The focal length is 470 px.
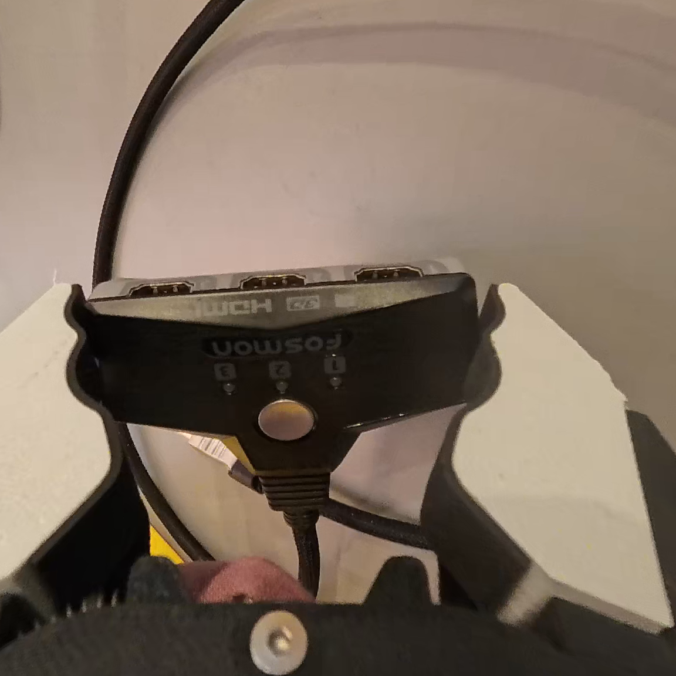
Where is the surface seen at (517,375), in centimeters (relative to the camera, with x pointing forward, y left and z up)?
(9.4, -3.3, -0.7)

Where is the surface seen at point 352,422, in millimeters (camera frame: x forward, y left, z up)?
(121, -3, -21)

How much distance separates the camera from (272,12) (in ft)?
0.538

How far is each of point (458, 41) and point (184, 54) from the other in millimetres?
108

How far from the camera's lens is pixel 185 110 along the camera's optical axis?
19.2 cm

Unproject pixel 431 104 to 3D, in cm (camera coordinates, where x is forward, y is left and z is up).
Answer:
(14.8, -2.7, 7.3)

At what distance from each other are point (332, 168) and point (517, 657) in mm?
150

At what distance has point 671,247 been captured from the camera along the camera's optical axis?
131 millimetres

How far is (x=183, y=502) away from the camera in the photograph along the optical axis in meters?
0.250

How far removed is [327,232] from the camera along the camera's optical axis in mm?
174

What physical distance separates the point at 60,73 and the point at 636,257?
0.871 ft

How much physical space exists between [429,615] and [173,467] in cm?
22.1

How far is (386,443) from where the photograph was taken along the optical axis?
0.183m

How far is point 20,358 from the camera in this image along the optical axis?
0.285 ft

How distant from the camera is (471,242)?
15.2 centimetres

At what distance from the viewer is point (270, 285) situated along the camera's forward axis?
10.9 cm
